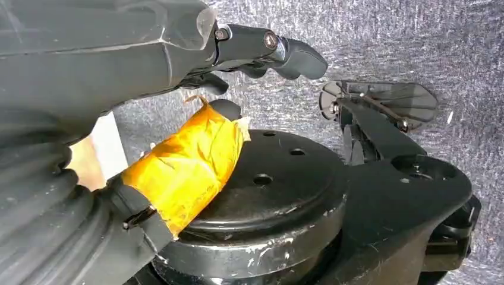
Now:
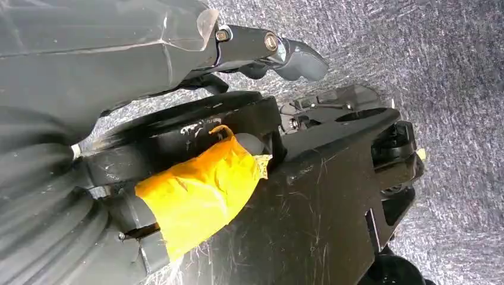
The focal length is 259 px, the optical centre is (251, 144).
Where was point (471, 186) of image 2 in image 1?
[496, 220]
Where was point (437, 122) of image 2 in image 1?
[491, 151]
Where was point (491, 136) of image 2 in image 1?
out of view
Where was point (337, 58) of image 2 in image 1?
[408, 47]
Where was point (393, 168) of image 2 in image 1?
[443, 255]
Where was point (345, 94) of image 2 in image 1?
[400, 92]
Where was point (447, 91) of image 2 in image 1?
out of view
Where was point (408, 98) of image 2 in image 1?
[470, 116]
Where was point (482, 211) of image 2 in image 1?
[495, 244]
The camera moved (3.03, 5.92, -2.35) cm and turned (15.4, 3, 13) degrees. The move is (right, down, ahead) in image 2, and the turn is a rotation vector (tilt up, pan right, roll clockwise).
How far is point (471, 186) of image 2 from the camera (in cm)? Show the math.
Match in image 1: (496, 220)
Lens distortion: small
Corrected for the turn = (496, 220) rotated by (-15.4, -3, -13) degrees = (511, 236)
Shift in y = 236 − 186 = 50 px
Pixels from centre = 236 − 144 = 92 px
Depth = (focal length × move down − pixels from centre × move ahead) ÷ shift = (259 × 5.92 − 92 × (-2.35)) ÷ 50 = (1533.28 − (-216.2)) ÷ 50 = 1749.48 ÷ 50 = 35.0 cm
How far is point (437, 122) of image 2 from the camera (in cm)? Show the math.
Match in image 1: (491, 151)
Lens distortion: small
Corrected for the turn = (491, 151) rotated by (-15.4, -3, -13) degrees = (474, 168)
Shift in y = 168 − 122 = 46 px
Pixels from centre = 168 − 144 = 24 px
Depth = (focal length × move down − pixels from centre × move ahead) ÷ shift = (259 × 5.92 − 24 × (-2.35)) ÷ 46 = (1533.28 − (-56.4)) ÷ 46 = 1589.68 ÷ 46 = 34.6 cm
